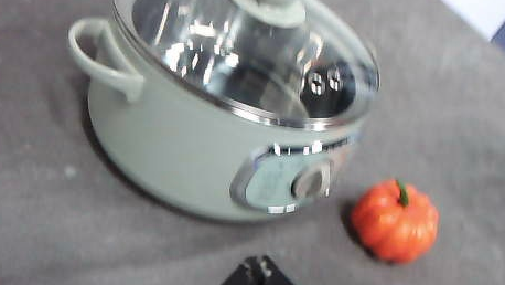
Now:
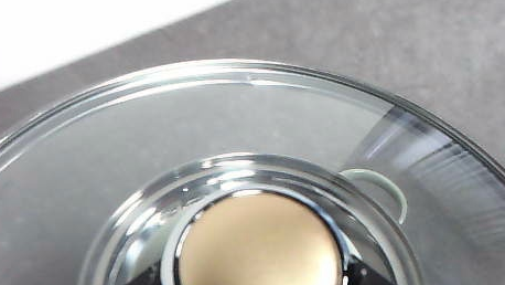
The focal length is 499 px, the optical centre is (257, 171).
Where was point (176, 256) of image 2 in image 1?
moved
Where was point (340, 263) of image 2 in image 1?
moved
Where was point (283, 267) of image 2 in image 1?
out of view
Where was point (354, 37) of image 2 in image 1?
[357, 8]
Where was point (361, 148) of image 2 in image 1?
out of view
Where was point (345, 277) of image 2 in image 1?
moved
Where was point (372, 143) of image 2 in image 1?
out of view
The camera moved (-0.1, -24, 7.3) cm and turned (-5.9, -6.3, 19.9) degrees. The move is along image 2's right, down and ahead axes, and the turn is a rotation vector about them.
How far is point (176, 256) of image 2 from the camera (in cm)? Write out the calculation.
In image 1: it moved, so can't triangulate
Depth ≈ 10.9 cm
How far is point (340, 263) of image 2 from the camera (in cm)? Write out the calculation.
In image 1: it moved, so can't triangulate
Depth ≈ 11.1 cm
